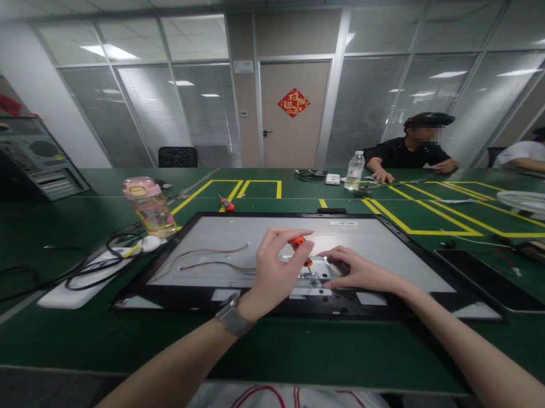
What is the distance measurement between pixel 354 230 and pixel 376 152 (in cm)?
128.1

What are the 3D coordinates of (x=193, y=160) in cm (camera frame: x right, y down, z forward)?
(-80.8, -59.8, 174.8)

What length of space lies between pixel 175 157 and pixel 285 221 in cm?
197.5

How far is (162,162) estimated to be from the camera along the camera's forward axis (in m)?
1.939

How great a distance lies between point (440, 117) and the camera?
1.128 metres

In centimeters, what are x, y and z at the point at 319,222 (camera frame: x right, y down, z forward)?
(14.7, 7.4, 55.2)

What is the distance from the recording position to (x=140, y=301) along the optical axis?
0.303 m

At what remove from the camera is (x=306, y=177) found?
40.35 inches

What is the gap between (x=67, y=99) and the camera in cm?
232.1

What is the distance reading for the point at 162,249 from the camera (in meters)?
0.436

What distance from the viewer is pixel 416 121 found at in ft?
3.955

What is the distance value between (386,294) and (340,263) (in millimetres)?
98

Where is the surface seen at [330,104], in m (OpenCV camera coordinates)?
(0.876, -2.012, 2.553)

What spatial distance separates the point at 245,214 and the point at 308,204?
25.3 cm

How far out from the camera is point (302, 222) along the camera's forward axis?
554 millimetres

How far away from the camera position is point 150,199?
0.467m

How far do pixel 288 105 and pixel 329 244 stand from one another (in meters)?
3.040
